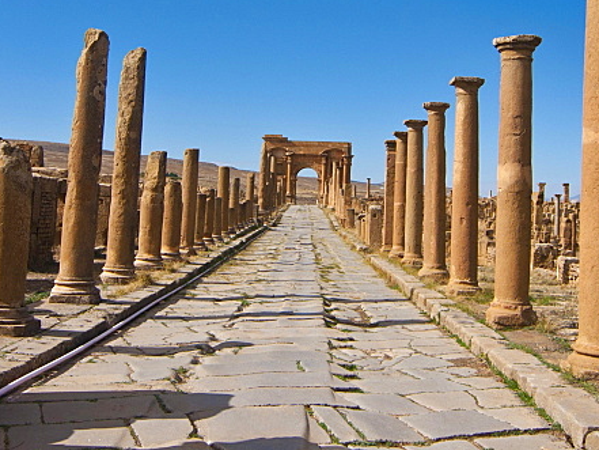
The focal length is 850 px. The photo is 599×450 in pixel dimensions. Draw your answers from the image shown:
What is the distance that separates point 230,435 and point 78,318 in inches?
170

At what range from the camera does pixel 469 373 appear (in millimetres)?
7285

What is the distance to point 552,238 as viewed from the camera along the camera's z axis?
35168 mm

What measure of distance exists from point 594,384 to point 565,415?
4.32 ft

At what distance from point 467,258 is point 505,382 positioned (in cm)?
597

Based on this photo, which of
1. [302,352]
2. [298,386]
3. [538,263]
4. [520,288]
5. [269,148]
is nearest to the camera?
[298,386]

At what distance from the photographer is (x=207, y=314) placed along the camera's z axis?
10707mm

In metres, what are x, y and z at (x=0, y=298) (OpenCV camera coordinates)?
(-2.73, 0.66, 7.88)

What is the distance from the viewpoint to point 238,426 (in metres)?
5.25

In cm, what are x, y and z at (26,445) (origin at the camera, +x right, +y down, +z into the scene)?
(-151, 121, 483)

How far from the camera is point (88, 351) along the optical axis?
308 inches

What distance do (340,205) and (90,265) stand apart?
40859 millimetres

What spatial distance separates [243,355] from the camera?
781 cm

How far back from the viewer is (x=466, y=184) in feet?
42.6

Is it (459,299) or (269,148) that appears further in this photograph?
(269,148)

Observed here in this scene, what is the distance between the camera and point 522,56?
10141mm

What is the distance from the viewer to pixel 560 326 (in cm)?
1001

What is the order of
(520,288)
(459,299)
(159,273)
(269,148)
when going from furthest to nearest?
(269,148), (159,273), (459,299), (520,288)

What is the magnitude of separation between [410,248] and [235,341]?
33.0 ft

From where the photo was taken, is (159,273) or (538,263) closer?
(159,273)

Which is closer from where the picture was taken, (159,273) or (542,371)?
(542,371)

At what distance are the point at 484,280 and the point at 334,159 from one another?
48.8 meters

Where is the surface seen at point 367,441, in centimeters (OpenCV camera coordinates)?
(40, 125, 510)
